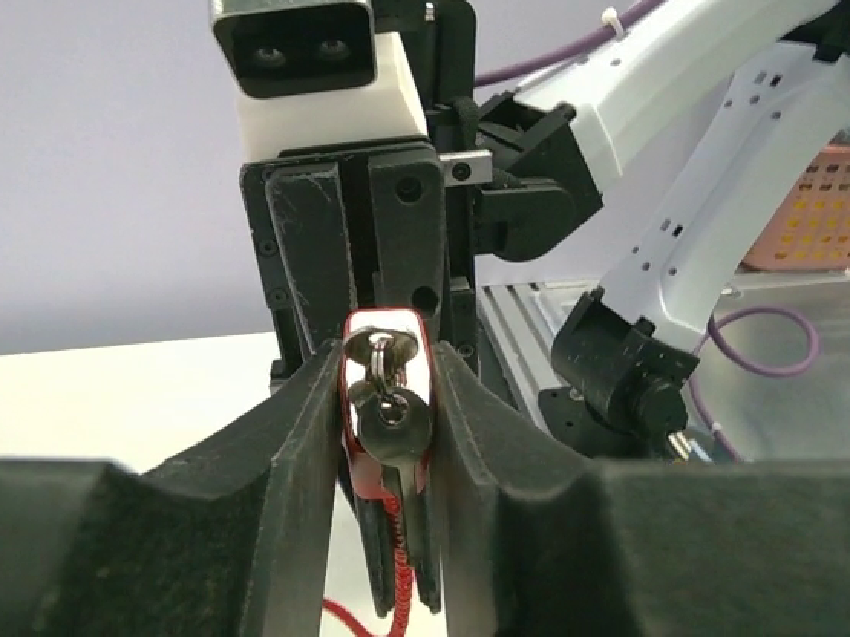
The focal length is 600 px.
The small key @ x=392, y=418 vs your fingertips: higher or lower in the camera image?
Lower

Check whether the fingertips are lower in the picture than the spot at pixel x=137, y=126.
Yes

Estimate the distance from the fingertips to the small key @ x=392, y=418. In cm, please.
About 3.9 centimeters

